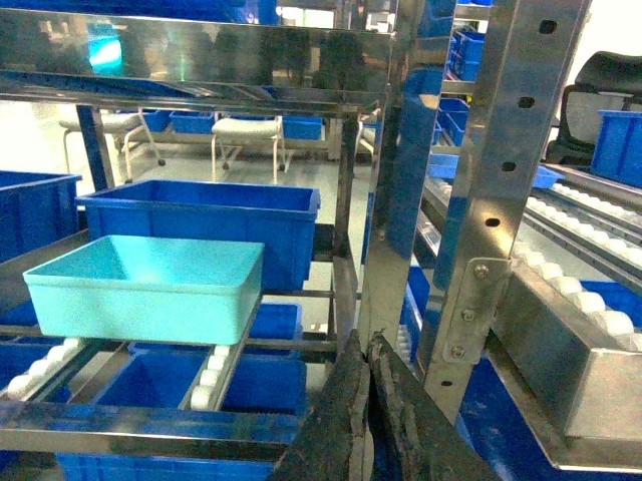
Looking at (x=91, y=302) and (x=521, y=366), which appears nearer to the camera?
(x=521, y=366)

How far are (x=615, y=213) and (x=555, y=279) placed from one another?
0.49 meters

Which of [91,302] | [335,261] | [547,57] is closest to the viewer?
[547,57]

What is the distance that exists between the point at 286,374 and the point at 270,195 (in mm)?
484

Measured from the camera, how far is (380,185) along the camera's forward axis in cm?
30.1

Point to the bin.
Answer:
[145,286]

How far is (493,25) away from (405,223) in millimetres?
158

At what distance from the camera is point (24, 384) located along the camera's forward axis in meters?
0.52

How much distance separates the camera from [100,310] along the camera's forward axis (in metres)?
0.60

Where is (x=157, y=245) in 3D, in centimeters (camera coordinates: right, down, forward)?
(-34.2, -0.7, 80.8)

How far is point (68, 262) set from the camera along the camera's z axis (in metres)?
0.69

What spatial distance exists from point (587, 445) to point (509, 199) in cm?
19.3

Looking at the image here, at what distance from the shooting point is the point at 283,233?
830mm

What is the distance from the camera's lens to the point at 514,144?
0.31 m

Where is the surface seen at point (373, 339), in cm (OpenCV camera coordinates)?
(1.1, 2.1, 9.3)

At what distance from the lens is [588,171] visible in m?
1.13

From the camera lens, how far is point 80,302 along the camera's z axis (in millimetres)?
594

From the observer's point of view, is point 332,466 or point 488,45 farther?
point 488,45
